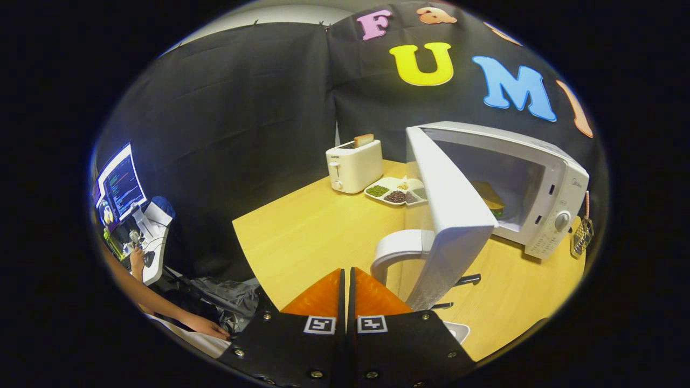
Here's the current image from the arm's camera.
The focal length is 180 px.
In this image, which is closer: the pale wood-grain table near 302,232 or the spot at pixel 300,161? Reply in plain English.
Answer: Looks like the pale wood-grain table near 302,232.
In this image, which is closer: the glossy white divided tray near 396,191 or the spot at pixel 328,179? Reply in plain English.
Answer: Looks like the glossy white divided tray near 396,191.
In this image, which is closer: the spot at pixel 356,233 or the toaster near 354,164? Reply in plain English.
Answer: Looks like the spot at pixel 356,233.
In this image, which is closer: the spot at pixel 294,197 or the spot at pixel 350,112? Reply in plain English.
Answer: Looks like the spot at pixel 294,197.
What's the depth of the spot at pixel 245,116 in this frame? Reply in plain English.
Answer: Around 67.4 cm.
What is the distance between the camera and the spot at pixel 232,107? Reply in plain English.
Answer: Estimated at 60.6 cm.
